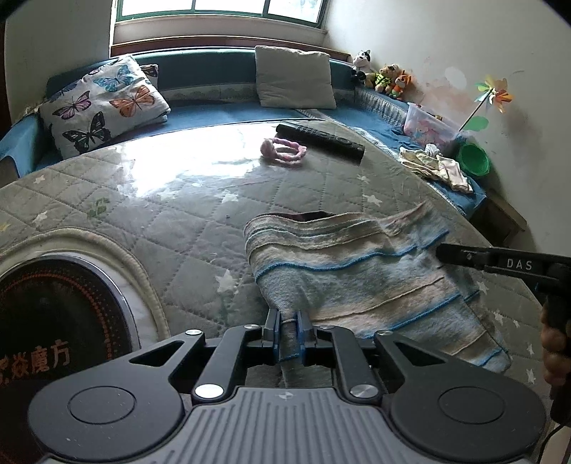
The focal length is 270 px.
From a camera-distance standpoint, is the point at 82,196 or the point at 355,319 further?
the point at 82,196

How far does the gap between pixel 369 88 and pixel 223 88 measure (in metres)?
1.195

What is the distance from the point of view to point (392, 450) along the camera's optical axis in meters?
0.040

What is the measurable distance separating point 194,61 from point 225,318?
1.705 m

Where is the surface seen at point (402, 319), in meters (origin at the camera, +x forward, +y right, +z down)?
(0.187, 0.088, 0.052)

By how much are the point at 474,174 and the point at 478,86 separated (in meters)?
0.612

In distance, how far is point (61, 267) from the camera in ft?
0.610

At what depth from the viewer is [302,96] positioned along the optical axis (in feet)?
5.325

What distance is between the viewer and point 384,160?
451 mm

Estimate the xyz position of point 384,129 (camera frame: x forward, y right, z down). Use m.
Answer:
(1.608, 0.665, -0.853)

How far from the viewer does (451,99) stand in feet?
4.593

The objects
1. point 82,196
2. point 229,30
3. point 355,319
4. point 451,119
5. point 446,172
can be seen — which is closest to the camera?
point 355,319

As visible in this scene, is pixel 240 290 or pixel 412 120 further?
pixel 412 120

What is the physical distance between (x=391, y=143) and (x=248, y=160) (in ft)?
4.589

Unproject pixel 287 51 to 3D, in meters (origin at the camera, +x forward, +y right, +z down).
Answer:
(1.426, -0.003, -1.370)

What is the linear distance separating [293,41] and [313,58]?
34.87 inches

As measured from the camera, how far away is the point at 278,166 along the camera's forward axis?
1.173 feet

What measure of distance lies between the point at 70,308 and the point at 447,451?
0.254 meters

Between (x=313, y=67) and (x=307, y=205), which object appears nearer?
(x=307, y=205)

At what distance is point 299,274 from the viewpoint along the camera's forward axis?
7.44 inches

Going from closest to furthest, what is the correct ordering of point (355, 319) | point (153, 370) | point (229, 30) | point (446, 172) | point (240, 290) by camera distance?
1. point (153, 370)
2. point (355, 319)
3. point (240, 290)
4. point (446, 172)
5. point (229, 30)

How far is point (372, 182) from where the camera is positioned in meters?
0.378

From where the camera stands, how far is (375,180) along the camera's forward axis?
15.27 inches
